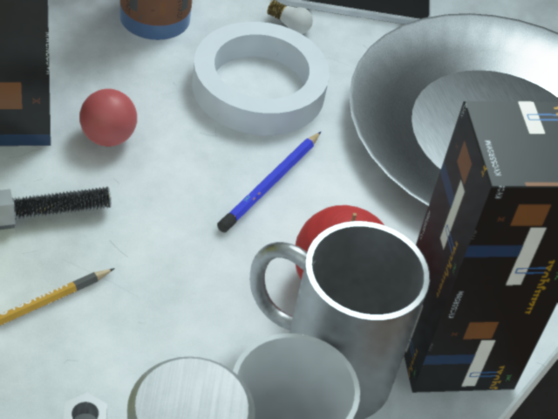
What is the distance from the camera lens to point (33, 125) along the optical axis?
864mm

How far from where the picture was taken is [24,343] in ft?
2.51

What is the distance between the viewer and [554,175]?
2.106 ft

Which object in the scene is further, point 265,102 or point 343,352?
point 265,102

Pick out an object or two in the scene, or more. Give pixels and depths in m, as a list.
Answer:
- box [488, 250]: 0.671 m
- mug [359, 285]: 0.763 m

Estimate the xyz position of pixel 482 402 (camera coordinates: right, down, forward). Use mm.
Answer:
(134, 127, 780)

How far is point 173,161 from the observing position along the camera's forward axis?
889 mm

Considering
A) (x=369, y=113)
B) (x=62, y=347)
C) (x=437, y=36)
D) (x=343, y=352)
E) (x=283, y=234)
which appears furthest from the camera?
(x=437, y=36)

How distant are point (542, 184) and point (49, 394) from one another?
0.33m

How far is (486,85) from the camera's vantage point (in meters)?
0.99

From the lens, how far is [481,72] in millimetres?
998

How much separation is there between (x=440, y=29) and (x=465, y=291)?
1.214 ft

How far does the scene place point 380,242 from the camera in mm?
729

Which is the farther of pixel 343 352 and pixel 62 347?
pixel 62 347

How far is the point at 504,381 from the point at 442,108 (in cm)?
26.6

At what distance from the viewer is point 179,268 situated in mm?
822

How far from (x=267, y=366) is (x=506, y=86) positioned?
395mm

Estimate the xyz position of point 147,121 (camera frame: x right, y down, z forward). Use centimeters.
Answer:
(-10.1, -6.8, 91.3)
